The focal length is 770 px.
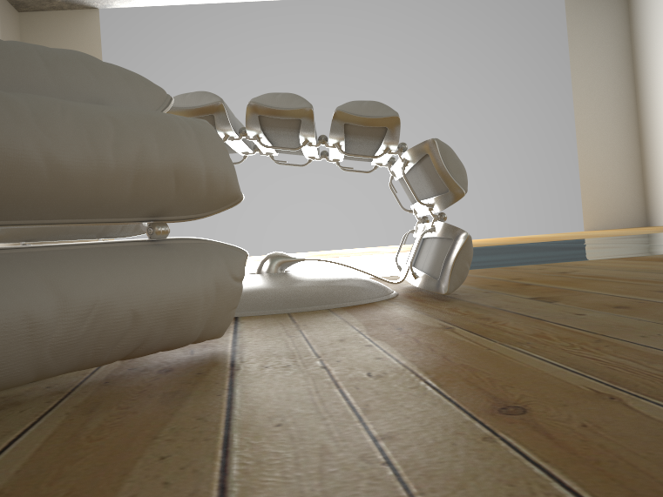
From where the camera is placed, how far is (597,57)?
7.70 m

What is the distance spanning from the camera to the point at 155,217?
90 centimetres

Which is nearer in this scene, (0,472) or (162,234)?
(0,472)

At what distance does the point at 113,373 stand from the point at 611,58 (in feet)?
25.5

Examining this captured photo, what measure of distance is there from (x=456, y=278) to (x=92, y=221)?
772 mm

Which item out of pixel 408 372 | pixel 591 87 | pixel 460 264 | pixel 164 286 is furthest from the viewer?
pixel 591 87

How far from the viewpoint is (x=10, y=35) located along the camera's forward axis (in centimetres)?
678

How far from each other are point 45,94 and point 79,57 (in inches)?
3.5

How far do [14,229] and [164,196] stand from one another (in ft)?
2.49

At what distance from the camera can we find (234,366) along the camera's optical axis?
85 cm

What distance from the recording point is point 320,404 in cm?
63

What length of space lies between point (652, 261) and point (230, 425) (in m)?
1.85

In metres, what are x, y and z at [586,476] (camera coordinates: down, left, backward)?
(0.12, -0.13, -0.41)

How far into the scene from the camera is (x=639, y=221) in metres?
7.76

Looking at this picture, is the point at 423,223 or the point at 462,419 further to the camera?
the point at 423,223

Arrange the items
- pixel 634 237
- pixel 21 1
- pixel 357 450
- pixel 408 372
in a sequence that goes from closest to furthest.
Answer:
pixel 357 450 < pixel 408 372 < pixel 634 237 < pixel 21 1

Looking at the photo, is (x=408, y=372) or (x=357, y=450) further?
(x=408, y=372)

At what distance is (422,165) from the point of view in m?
1.45

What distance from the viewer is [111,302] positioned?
0.77 m

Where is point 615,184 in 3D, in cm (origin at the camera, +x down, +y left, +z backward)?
(-64, -282, -774)

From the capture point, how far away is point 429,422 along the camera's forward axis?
1.79 feet

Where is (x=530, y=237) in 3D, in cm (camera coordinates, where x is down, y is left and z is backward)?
(-10, -173, -680)

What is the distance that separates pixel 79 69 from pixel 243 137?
2.08ft
